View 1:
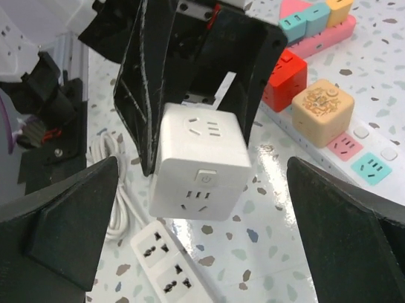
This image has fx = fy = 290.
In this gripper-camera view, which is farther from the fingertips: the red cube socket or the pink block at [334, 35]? The pink block
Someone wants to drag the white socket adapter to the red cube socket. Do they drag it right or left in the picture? Right
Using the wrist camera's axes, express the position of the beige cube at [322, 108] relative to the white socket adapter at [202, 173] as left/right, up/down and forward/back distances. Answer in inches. 5.6 in right, 2.0 in up, 6.8 in forward
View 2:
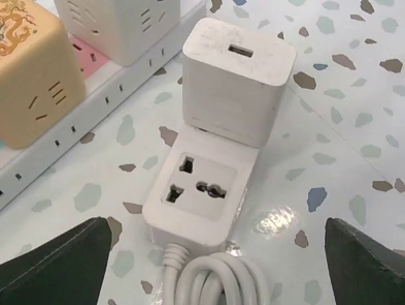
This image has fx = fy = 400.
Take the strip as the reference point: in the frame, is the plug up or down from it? Up
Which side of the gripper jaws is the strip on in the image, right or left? Left
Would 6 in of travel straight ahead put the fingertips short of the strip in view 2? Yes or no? No
